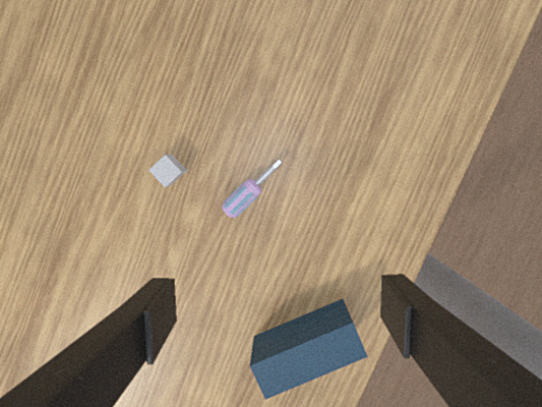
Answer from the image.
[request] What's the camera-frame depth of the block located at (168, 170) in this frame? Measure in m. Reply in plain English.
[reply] The estimated depth of the block located at (168, 170) from the camera is 0.392 m.
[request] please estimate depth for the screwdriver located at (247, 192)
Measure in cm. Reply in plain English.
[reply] The screwdriver located at (247, 192) lies at roughly 39.7 cm from the camera.
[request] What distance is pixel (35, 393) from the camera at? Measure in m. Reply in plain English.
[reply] The z-distance from the camera to pixel (35, 393) is 0.066 m.
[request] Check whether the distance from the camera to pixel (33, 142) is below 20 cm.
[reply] No.
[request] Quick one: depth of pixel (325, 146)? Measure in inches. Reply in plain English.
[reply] Relative to the camera, pixel (325, 146) sits at a depth of 16.1 in.
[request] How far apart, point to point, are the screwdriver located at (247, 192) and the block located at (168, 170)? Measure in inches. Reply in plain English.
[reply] The distance from the screwdriver located at (247, 192) to the block located at (168, 170) is 3.4 in.
